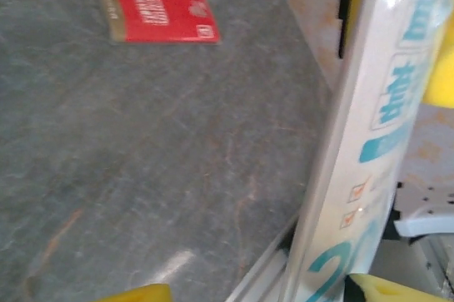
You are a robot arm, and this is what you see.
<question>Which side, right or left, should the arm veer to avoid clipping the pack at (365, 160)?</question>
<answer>Left.</answer>
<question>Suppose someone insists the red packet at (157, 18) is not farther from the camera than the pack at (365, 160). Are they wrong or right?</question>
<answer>Wrong.</answer>
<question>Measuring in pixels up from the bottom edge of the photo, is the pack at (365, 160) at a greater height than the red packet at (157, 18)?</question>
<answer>No.</answer>
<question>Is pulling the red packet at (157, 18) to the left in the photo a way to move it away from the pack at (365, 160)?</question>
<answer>Yes.</answer>
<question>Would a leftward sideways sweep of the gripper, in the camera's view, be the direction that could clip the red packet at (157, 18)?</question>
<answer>Yes.</answer>
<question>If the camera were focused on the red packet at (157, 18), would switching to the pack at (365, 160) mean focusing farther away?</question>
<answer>No.</answer>
